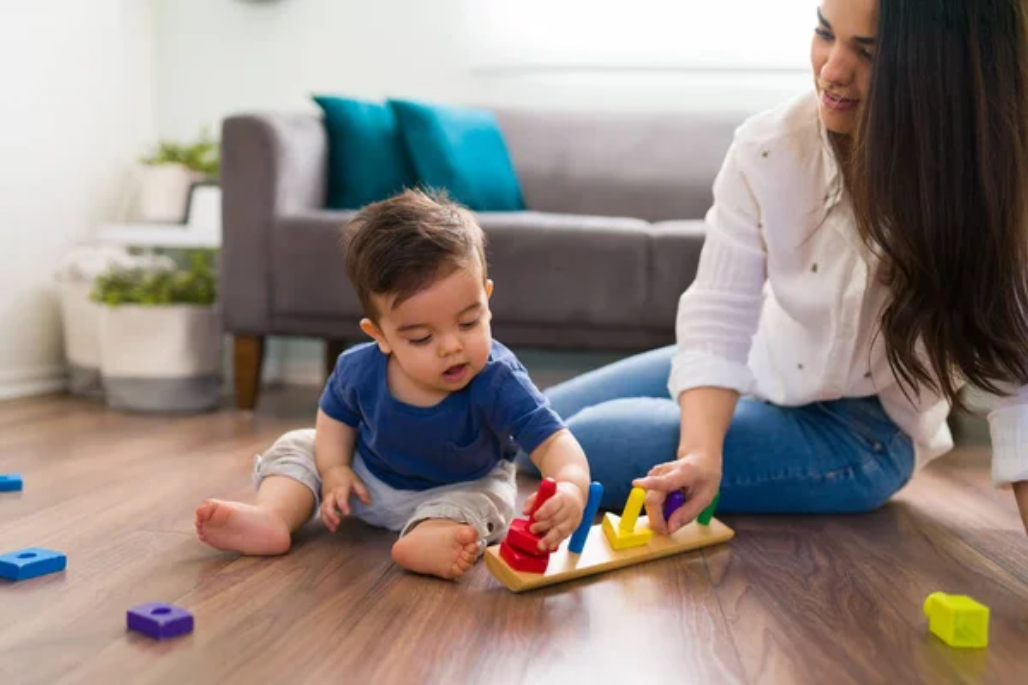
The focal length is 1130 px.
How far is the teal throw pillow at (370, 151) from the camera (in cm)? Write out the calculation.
Edge pixels: (355, 98), (355, 209)
Real size ≈ 26.3 cm
Size in pixels = 209 - 98 = 111 px
Depth = focal length * real size / size in pixels = 1130 * 26.3 / 111 = 267.7 cm
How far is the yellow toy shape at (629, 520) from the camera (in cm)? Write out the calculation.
Edge pixels: (632, 487), (632, 548)
Real size ≈ 6.8 cm
Size in pixels = 548 - 487 = 61 px
Depth = focal length * real size / size in pixels = 1130 * 6.8 / 61 = 126.0 cm
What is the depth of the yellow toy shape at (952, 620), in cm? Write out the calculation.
Edge pixels: (923, 611), (990, 611)
Real size ≈ 5.9 cm
Size in pixels = 990 - 923 = 67 px
Depth = focal length * real size / size in pixels = 1130 * 5.9 / 67 = 99.5 cm
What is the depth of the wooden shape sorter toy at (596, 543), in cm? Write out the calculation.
Edge pixels: (484, 563), (717, 505)
Real size ≈ 26.7 cm
Size in pixels = sqrt((717 - 484)^2 + (563 - 505)^2) = 240 px
Depth = focal length * real size / size in pixels = 1130 * 26.7 / 240 = 125.7 cm
